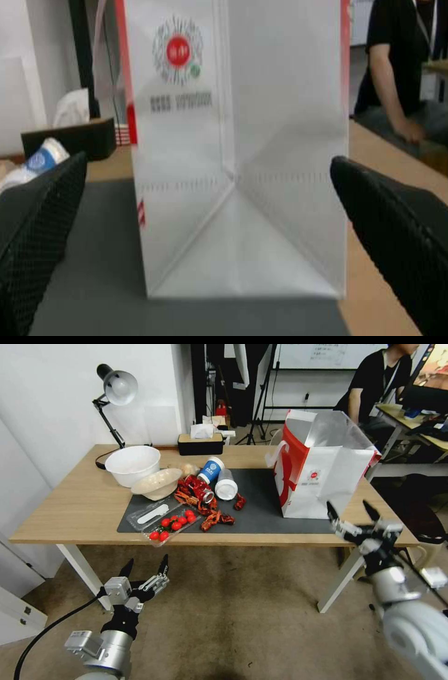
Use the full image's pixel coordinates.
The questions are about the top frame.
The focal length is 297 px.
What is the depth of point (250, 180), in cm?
27.2
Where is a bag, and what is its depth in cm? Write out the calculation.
Pixel: (236, 130)
Opposite edges: (135, 115), (346, 111)
Span in pixels = sqrt((346 - 135)^2 + (115 - 111)^2) = 211 px
True span: about 18.1 cm
Distance from the camera = focal length * true span / span in pixels = 297 * 18.1 / 211 = 25.5 cm
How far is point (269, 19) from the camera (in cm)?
23.7
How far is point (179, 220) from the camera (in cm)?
29.0
